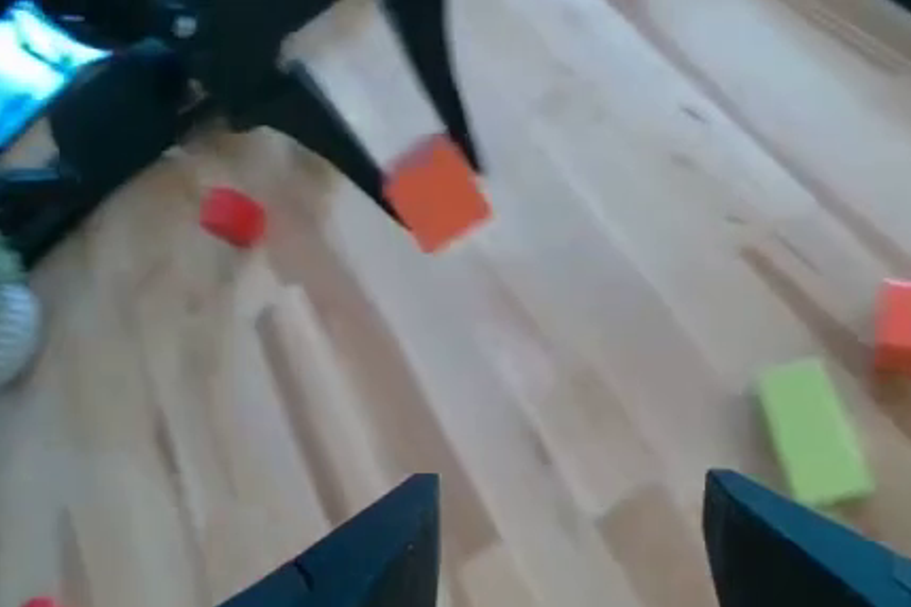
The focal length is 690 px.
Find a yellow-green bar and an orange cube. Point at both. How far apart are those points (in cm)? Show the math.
Yellow-green bar: pixel (820, 453), depth ~ 28.8 cm
Orange cube: pixel (432, 192), depth ~ 27.8 cm
Offset in the image plane ~ 19.3 cm
Depth offset = 28.8 - 27.8 = 1.0 cm
Straight-line distance = sqrt(offset in the image plane**2 + depth offset**2) = sqrt(19.3**2 + 1.0**2) = 19.3 cm
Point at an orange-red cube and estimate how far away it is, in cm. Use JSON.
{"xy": [230, 213], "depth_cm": 47.6}
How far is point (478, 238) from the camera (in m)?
0.41
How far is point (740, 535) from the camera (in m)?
0.09
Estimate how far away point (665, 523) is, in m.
0.32
